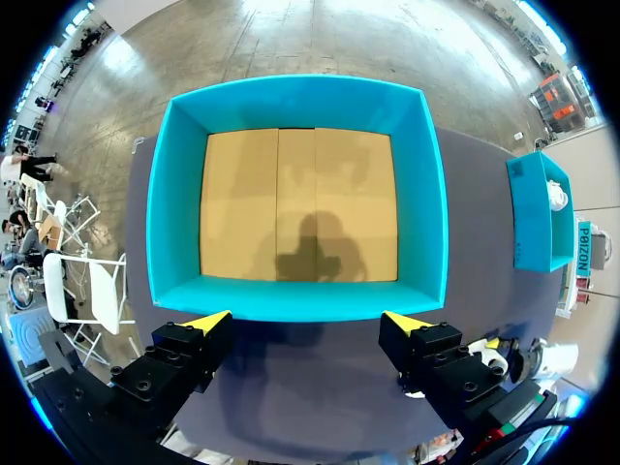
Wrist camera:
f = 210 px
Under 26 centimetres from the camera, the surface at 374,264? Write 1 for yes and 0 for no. 0
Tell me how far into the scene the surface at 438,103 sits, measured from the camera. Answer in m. Somewhere near 1.132 metres.
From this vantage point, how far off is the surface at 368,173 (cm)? 33.8 centimetres from the camera.
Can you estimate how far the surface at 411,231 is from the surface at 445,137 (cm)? About 26.9 centimetres, straight-line.
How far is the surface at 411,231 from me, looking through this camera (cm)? That's 29.1 centimetres.
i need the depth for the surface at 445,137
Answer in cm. I'd estimate 34.6 centimetres.
